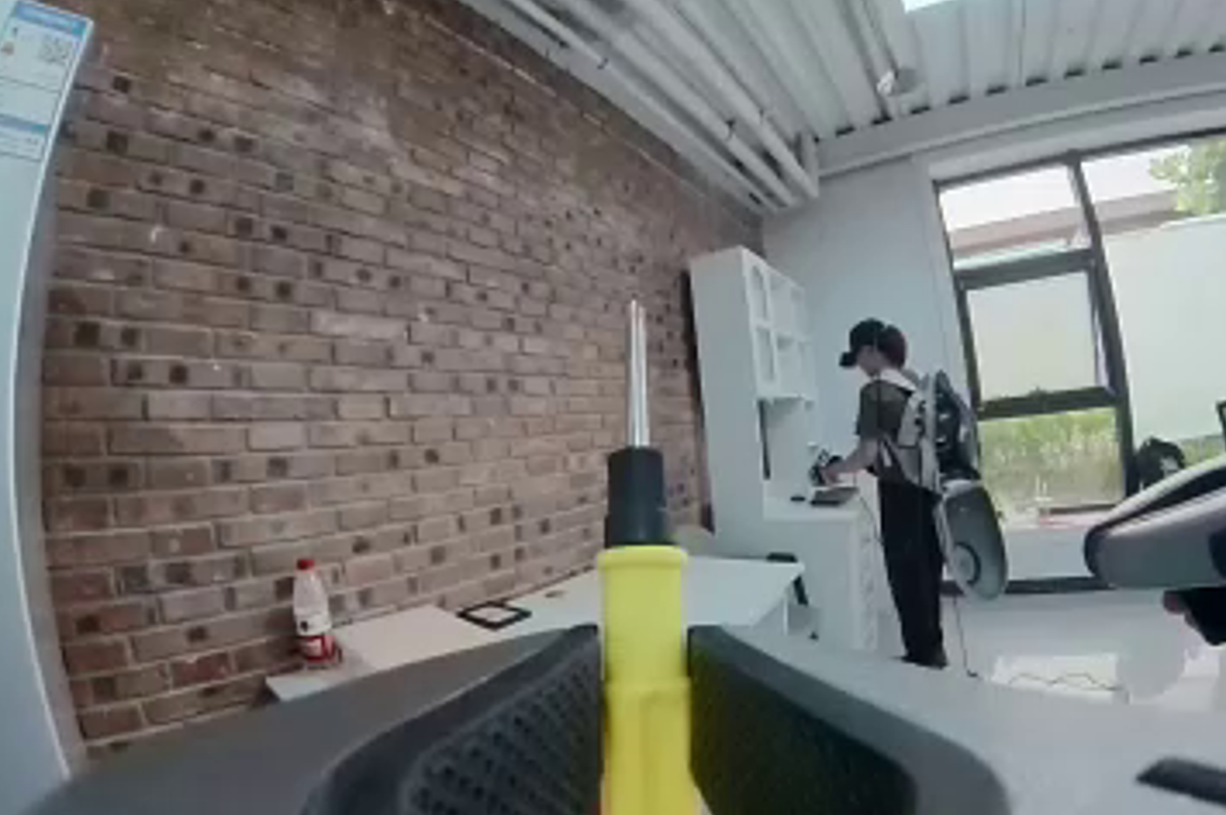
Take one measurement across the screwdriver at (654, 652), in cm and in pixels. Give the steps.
Actual size: about 1.7 cm
Endpoints: (603, 654), (686, 651)
Size in the image = sqrt((686 - 603)^2 + (654 - 651)^2) = 83 px
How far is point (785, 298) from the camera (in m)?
2.667
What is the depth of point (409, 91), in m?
1.242
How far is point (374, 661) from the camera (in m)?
0.811
